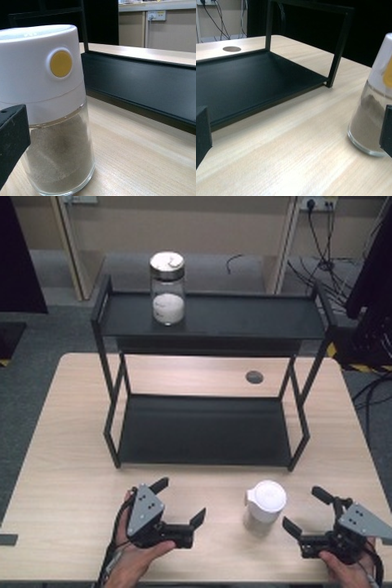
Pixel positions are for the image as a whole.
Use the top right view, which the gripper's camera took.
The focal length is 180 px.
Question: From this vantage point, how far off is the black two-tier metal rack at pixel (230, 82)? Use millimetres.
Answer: Estimated at 297 millimetres.

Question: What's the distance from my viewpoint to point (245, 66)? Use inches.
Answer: Around 14.1 inches.

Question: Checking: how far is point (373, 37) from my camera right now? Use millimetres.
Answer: Looks like 933 millimetres.

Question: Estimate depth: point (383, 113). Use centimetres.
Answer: 18.5 centimetres from the camera.

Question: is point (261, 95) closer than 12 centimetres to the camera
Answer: No.

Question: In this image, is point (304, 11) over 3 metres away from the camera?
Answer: No.

